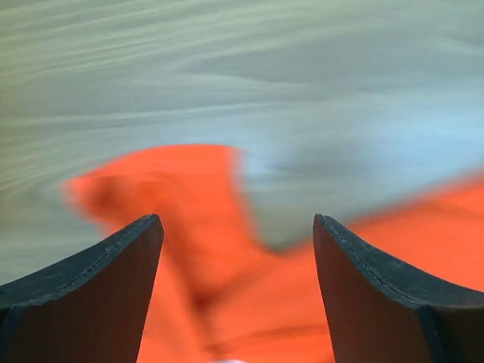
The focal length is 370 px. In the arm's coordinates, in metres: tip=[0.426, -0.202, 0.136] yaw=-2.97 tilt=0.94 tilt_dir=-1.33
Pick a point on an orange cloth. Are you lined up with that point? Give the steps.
Orange cloth: at (231, 299)
Where the gripper would land if lowered straight down: (259, 212)
Gap right in the picture ≈ -0.021 m
Gap up in the picture ≈ -0.062 m
Picture right, in the arm's axes = (cos(yaw), sin(yaw)) = (cos(-2.97), sin(-2.97)) = (-0.985, -0.171)
Picture up, in the arm's axes = (-sin(yaw), cos(yaw)) = (0.171, -0.985)
Move = gap right * picture right + gap up * picture up = -0.021 * (-0.985, -0.171) + (-0.062) * (0.171, -0.985) = (0.010, 0.065) m
Target = tip + move = (0.426, -0.202) + (0.010, 0.065) = (0.436, -0.137) m
Length of the move = sqrt(0.010^2 + 0.065^2) = 0.066 m
Lined up (within 0.02 m)? 0.066 >= 0.02, so no
